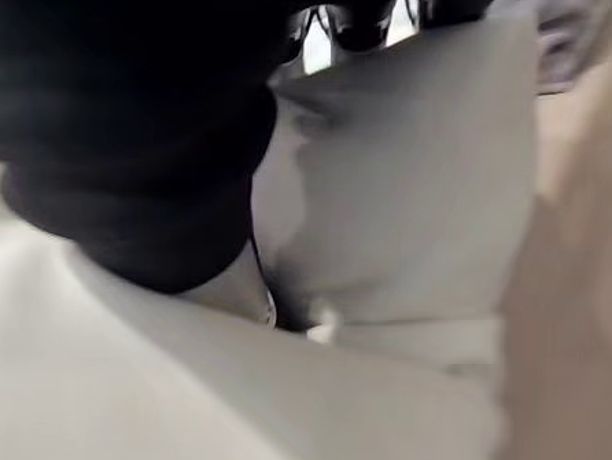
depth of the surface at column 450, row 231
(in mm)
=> Depth: 113 millimeters.
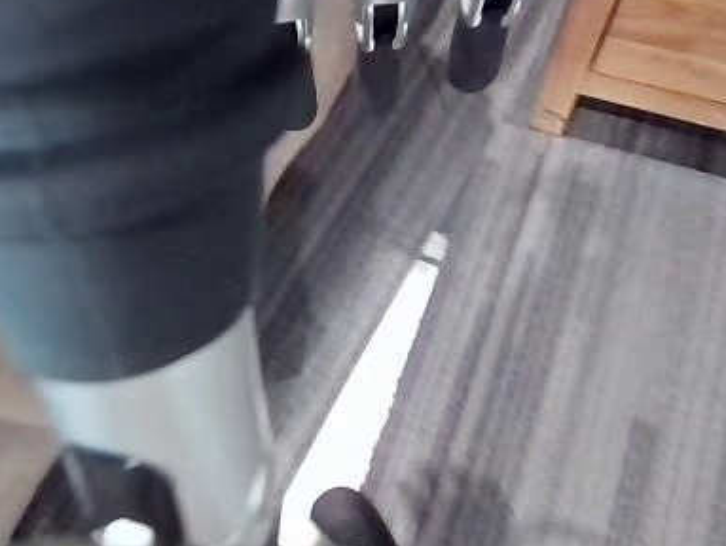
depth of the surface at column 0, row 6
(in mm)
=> Depth: 64 millimeters.
